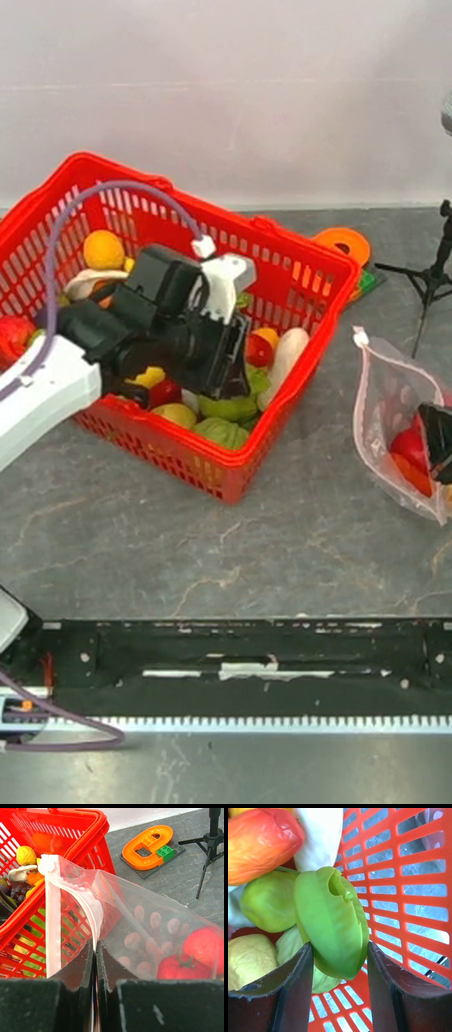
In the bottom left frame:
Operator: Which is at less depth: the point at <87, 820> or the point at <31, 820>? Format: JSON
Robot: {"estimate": "point at <87, 820>"}
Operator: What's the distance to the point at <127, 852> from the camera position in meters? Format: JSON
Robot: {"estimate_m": 0.556}
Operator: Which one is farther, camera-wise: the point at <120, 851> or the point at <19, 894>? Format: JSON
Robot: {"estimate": "point at <120, 851>"}
